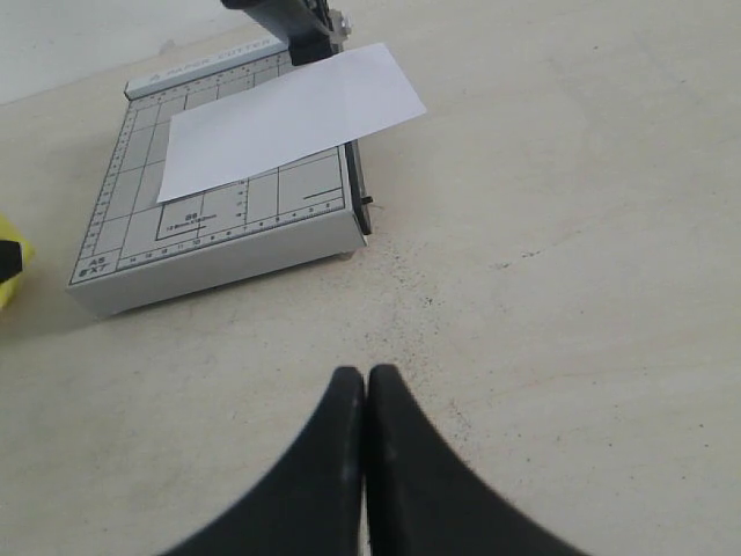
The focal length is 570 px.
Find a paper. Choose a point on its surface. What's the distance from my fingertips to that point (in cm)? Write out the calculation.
Where the fingertips would meet: at (365, 405), depth ≈ 12.0 cm
Paper: at (351, 95), depth ≈ 39.1 cm
Ahead = object depth - fingertip depth = 39.1 - 12.0 = 27.1 cm
Right of the fingertips ≈ -1.1 cm
Down from the fingertips ≈ -14.0 cm
Total distance = √(ahead² + right² + down²) = √(27.1² + (-1.1)² + (-14.0)²) = 30.5 cm
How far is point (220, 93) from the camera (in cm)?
44.4
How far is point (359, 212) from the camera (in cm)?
32.6
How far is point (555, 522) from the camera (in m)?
0.221
